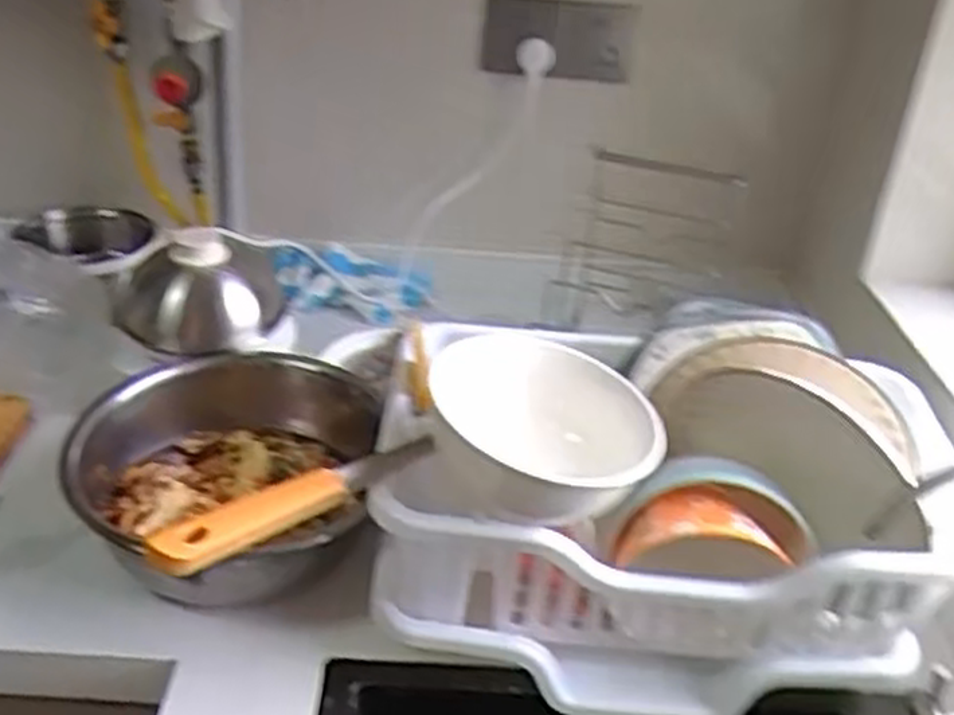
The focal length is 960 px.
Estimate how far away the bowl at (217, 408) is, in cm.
77.8
